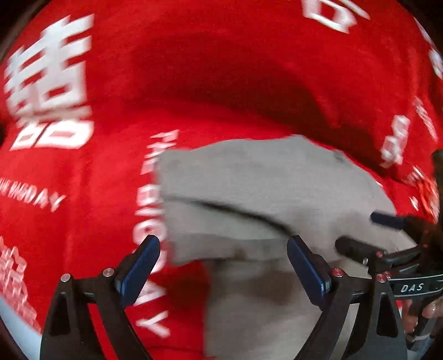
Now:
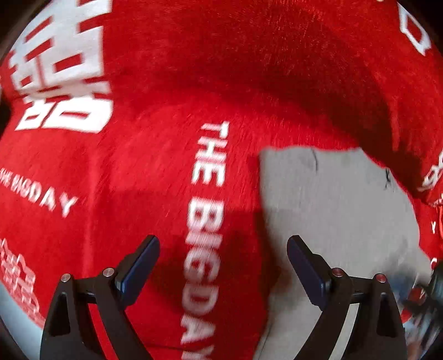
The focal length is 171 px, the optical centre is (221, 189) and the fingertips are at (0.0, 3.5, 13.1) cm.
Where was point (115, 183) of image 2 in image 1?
[92, 184]
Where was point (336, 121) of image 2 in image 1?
[270, 115]
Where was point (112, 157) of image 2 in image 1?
[90, 166]
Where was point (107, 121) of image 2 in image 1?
[87, 139]
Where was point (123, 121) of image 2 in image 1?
[100, 138]
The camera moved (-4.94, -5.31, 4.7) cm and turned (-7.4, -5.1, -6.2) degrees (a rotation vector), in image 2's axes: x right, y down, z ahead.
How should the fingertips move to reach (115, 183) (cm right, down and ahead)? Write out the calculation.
Match in image 1: (92, 184)
Lens distortion: too large to triangulate
Estimated depth ≈ 18.5 cm
Right of the camera ≈ -13.3 cm
Down from the camera ≈ -0.9 cm
Offset = (right, down, depth) - fingertips = (-13.3, -0.9, 18.5) - (0.0, 3.5, 13.1) = (-13.3, -4.4, 5.4) cm
Would the fingertips close on that exact spot? no
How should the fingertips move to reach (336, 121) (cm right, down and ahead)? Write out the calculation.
Match in image 1: (270, 115)
Lens distortion: too large to triangulate
Estimated depth ≈ 20.1 cm
Right of the camera ≈ 17.4 cm
Down from the camera ≈ -10.4 cm
Offset = (right, down, depth) - fingertips = (17.4, -10.4, 20.1) - (0.0, 3.5, 13.1) = (17.4, -13.9, 7.0) cm
Would the fingertips close on that exact spot? no
